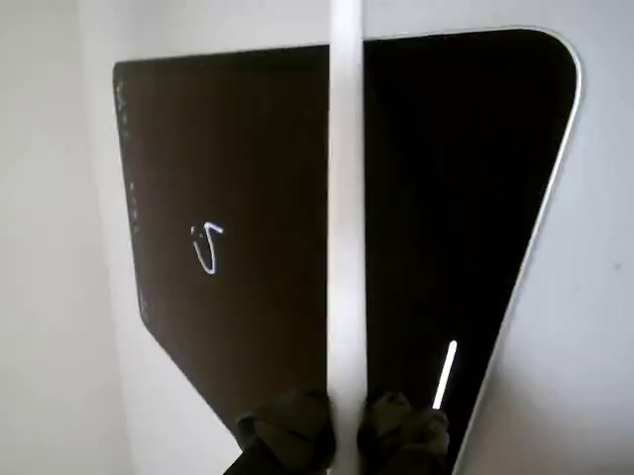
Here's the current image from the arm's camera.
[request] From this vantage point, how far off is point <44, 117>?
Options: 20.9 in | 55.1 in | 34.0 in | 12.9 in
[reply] 12.9 in
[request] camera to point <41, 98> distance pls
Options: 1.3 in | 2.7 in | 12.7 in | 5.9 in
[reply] 12.7 in
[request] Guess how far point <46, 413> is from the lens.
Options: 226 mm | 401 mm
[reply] 401 mm
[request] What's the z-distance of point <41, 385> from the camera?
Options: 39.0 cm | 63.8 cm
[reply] 39.0 cm
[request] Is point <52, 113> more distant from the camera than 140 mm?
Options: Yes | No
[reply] Yes
